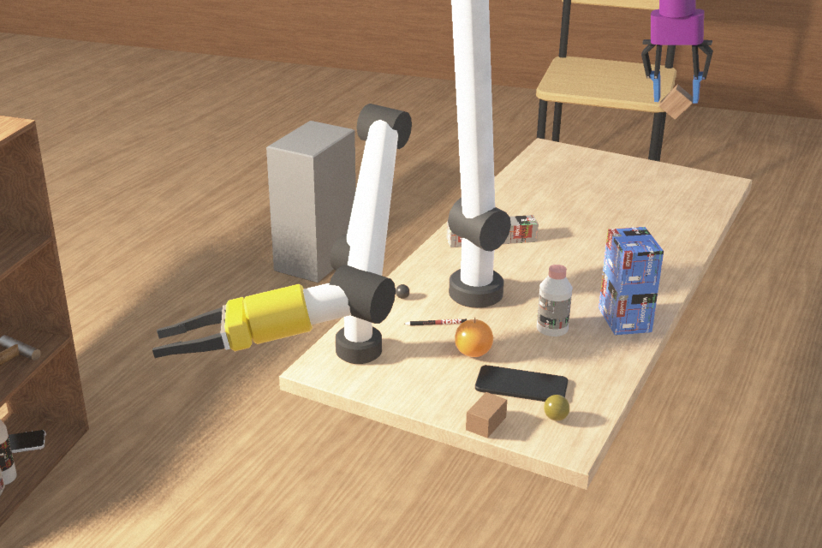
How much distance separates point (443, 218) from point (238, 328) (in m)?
2.469

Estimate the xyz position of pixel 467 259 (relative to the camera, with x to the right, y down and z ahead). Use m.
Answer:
(0.102, -0.027, 1.881)

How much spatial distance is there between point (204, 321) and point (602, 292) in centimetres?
80.5

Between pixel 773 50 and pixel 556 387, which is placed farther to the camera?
pixel 773 50

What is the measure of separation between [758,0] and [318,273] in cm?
238.6

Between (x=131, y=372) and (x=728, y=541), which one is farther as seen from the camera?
(x=131, y=372)

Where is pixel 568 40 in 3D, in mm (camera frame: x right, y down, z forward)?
(711, -1050, 4734)

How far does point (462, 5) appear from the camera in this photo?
162.5 cm

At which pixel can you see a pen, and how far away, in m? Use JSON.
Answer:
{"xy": [436, 322], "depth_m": 1.848}

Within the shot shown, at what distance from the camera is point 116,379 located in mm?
2835

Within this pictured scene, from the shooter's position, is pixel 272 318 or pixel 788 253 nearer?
pixel 272 318

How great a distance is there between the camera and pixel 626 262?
1.758 m

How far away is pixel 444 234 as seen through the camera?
2155 mm

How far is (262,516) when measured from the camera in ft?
7.803

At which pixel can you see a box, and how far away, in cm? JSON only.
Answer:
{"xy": [630, 280], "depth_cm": 177.7}

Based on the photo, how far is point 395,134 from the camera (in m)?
1.606

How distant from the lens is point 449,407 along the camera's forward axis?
1.643m

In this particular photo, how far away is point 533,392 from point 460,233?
345 millimetres

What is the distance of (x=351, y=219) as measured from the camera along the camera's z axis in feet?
5.460
